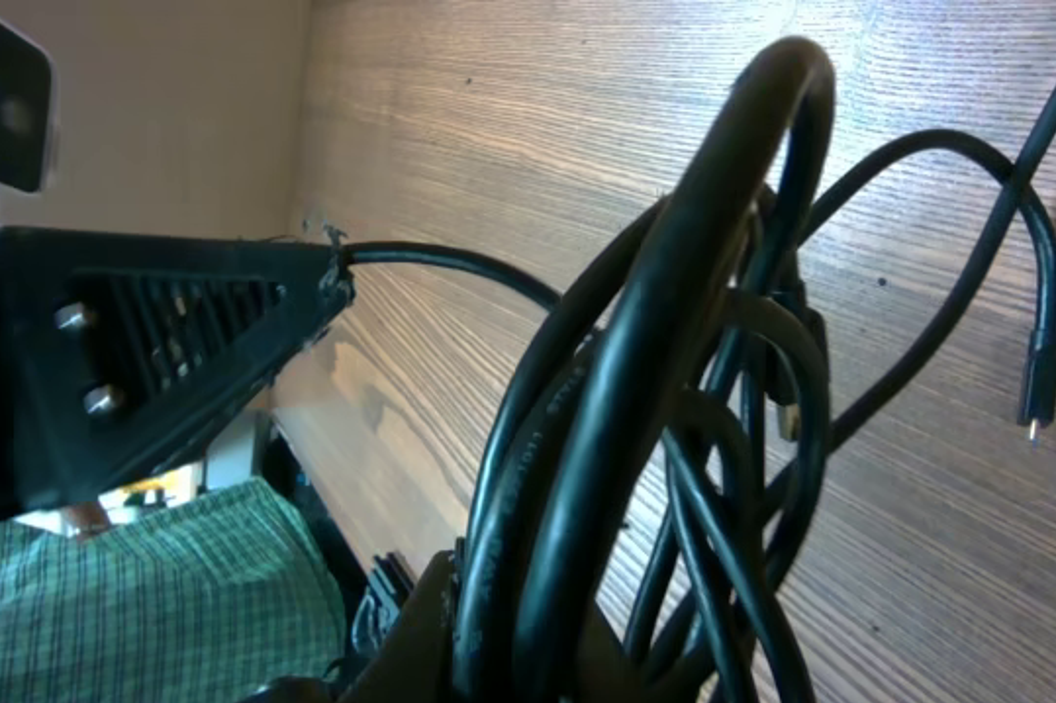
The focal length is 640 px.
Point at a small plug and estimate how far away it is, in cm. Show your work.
Location: (1035, 414)
Edge pixels: (1032, 441), (1049, 330)
Size in pixels = √((1049 - 1032)² + (441 - 330)²) = 112 px
Physical size ≈ 3.5 cm
Depth = focal length × physical size / size in pixels = 640 × 3.5 / 112 = 20.0 cm
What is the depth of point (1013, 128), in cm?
19.9
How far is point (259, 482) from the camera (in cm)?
109.3
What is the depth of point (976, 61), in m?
0.207
